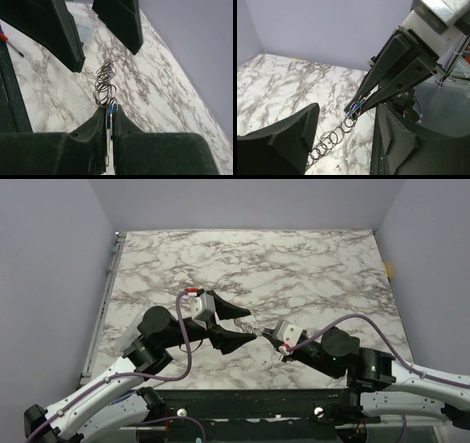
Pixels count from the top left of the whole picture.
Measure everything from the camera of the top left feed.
From this vantage point, how far off is the tiny blue-headed key at (110,110)? Measure in inches. Answer in JSON. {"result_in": 4.9}
Could you estimate how far pixel (34,10) is from the camera? Measure in inches. Answer in JSON. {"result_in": 3.5}
Who's closer to the camera, pixel (162,117) or pixel (70,75)? Answer in JSON. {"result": "pixel (70,75)"}
